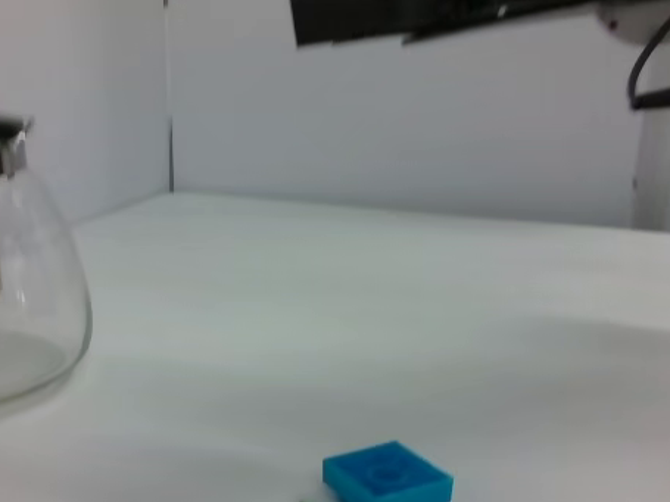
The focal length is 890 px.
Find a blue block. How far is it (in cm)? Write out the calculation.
Pixel: (386, 483)
Edges: (338, 496), (440, 471)
Size in pixels = sqrt((440 - 338)^2 + (496 - 471)^2) = 105 px
Actual size ≈ 3.5 cm
Depth = focal length * actual size / size in pixels = 890 * 3.5 / 105 = 29.7 cm
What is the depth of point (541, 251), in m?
0.63
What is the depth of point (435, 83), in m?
0.73
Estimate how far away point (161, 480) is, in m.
0.33
